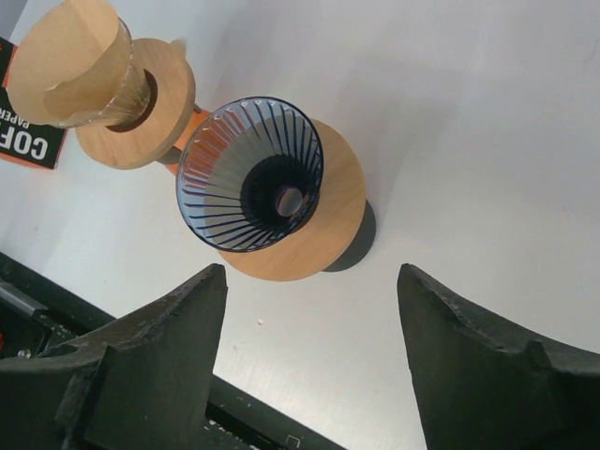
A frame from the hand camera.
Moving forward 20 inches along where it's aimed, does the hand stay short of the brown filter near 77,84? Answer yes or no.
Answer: no
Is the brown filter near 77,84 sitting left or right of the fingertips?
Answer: left
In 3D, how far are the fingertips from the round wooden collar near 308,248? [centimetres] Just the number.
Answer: 12.3
